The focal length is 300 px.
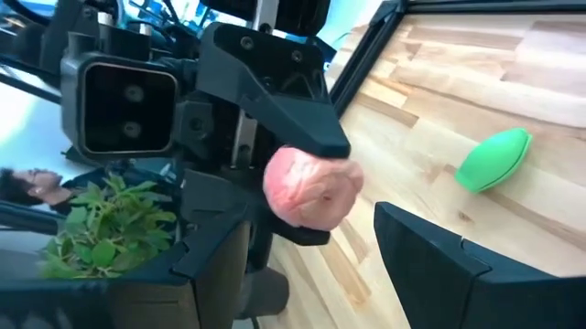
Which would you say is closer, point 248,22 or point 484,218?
point 248,22

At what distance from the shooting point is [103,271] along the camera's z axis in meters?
0.41

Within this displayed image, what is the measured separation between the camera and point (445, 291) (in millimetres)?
68

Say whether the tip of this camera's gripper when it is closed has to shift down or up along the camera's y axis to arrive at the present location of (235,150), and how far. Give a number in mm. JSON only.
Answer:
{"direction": "up", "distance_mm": 26}

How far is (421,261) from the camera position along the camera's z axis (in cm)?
7.7

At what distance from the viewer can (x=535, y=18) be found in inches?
15.80

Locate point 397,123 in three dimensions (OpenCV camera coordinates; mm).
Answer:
(191, -75, 539)

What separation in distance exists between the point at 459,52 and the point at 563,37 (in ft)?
0.45

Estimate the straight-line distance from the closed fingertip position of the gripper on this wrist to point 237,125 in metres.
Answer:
0.07

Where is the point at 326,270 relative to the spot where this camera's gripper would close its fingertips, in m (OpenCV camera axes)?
(0.052, 0.175, 0.438)

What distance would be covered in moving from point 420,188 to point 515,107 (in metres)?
0.16

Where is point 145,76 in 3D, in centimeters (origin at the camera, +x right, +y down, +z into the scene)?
(-7.4, -4.5, 14.8)

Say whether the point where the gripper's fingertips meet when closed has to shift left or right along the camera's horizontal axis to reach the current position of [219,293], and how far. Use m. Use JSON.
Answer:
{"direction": "left", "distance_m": 0.028}

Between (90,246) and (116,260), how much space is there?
4.6cm

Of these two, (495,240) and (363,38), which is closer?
(495,240)

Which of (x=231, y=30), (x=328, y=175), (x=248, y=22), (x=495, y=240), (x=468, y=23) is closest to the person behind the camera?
(x=328, y=175)

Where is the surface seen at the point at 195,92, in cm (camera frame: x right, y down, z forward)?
(-5.0, -3.8, 15.4)

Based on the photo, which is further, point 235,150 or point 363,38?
point 363,38

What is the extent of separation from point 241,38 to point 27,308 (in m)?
0.12

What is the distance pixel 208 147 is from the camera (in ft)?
0.51

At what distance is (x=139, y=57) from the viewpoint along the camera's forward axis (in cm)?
15.5

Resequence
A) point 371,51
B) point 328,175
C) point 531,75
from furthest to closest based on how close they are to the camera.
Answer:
point 371,51
point 531,75
point 328,175

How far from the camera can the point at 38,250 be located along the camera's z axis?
572 mm

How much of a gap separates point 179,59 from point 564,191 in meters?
0.39

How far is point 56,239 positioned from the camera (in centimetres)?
44.0

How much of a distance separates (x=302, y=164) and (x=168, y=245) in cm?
45.4

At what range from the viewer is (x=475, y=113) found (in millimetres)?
423
